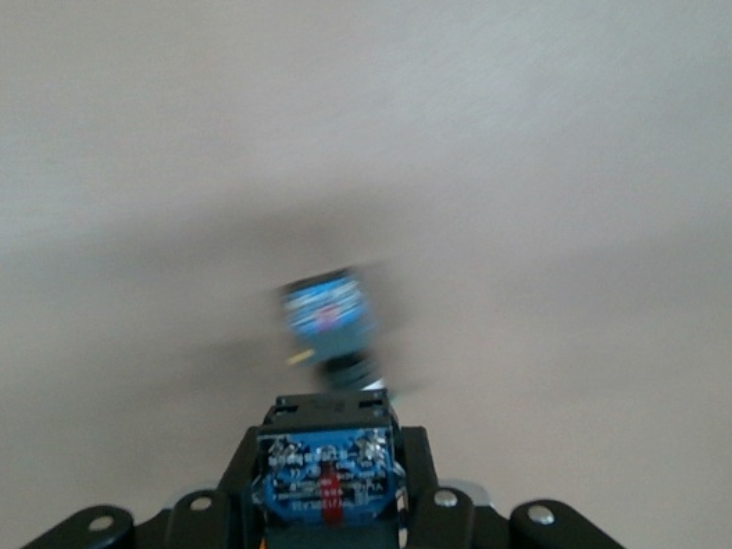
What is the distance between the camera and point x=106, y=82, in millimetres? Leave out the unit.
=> 270
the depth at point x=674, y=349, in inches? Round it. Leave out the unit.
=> 12
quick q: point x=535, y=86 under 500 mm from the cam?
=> Yes
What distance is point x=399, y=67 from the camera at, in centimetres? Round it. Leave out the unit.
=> 27
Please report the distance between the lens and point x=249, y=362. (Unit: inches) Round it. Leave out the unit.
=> 12
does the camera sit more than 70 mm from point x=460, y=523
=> Yes
